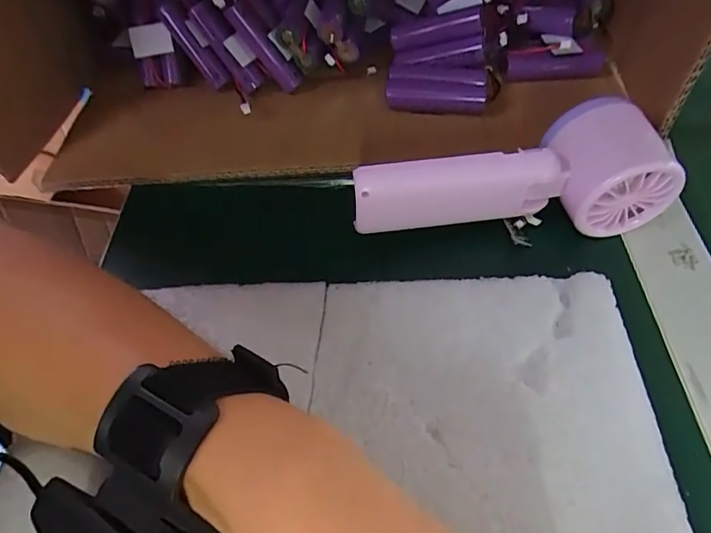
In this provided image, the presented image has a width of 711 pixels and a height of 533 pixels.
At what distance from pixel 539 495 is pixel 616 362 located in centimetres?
7.0

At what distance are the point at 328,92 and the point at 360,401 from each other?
239mm

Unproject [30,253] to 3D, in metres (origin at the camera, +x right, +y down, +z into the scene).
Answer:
(-0.142, -0.006, 0.215)

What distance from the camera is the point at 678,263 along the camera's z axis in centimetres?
26.1

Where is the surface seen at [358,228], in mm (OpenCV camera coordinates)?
(1, -20, 263)

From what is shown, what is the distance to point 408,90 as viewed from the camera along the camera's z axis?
1.091ft

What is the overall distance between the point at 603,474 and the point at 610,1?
335 millimetres

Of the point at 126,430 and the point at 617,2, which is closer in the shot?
the point at 126,430

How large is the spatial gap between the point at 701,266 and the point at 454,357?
148mm

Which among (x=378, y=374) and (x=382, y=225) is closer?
(x=378, y=374)

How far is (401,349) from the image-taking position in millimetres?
230

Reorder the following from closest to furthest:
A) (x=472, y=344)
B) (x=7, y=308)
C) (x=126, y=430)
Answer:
(x=126, y=430) → (x=7, y=308) → (x=472, y=344)

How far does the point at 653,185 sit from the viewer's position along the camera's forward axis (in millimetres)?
244

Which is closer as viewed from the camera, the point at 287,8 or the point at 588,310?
the point at 588,310

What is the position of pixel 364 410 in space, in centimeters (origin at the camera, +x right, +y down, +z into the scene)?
(0.4, 6.4, 21.5)

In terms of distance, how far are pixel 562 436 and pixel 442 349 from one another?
0.199 feet

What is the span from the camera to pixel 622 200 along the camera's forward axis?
252 millimetres

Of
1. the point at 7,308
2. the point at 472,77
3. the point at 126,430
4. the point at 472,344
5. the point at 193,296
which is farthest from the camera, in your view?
the point at 472,77

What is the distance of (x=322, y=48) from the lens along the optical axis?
34.3 centimetres

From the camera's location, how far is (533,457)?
0.655 ft

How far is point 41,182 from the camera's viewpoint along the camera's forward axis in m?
0.33

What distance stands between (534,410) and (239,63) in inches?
11.54

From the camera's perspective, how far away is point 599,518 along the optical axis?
0.605 feet
